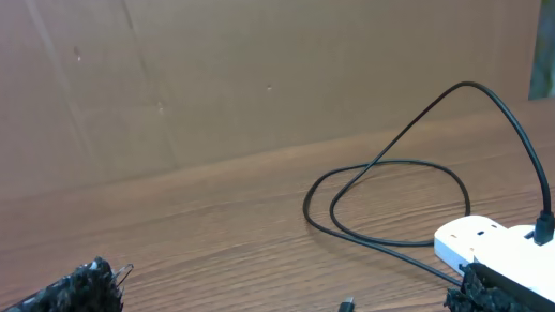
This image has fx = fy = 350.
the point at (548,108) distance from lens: 57.4cm.
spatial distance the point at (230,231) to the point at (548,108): 57.1cm.
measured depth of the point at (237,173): 58.6cm.
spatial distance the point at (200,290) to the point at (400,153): 34.9cm.
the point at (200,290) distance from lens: 36.0cm.
